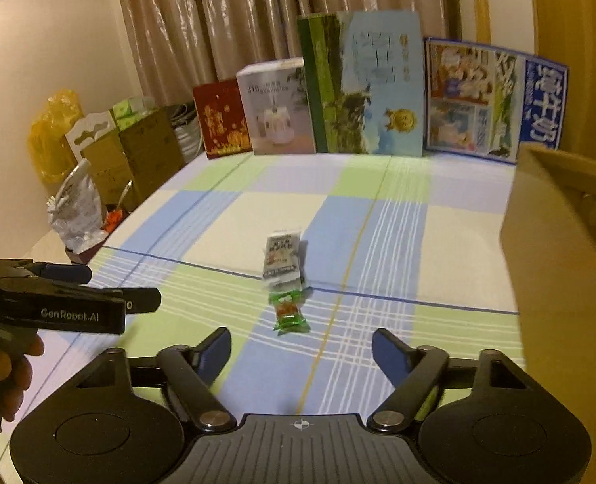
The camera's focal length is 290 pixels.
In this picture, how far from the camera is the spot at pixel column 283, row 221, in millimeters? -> The camera is 406mm from the spot at pixel column 283, row 221.
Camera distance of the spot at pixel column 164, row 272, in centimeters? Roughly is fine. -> The spot at pixel column 164, row 272 sits about 36cm away.
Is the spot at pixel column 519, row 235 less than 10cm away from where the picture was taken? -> no
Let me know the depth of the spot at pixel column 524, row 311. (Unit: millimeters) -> About 211mm from the camera.
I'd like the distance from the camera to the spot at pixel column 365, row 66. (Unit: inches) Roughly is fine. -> It's about 17in away.
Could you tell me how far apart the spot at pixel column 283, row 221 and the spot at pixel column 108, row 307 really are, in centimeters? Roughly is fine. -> Looks like 29cm.
